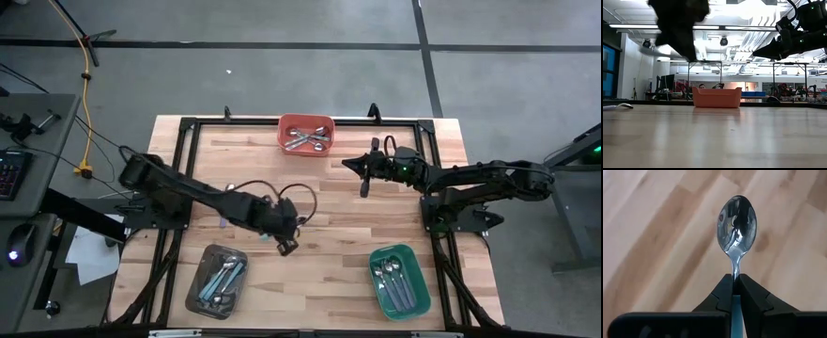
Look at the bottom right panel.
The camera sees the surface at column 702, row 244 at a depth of 20.8 centimetres.
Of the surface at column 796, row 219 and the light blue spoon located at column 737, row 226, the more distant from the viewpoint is the surface at column 796, row 219.
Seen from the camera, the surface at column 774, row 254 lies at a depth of 21.4 centimetres.
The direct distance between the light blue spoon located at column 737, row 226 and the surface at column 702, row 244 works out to 11.1 centimetres.
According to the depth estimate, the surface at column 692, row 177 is 21.6 centimetres from the camera.
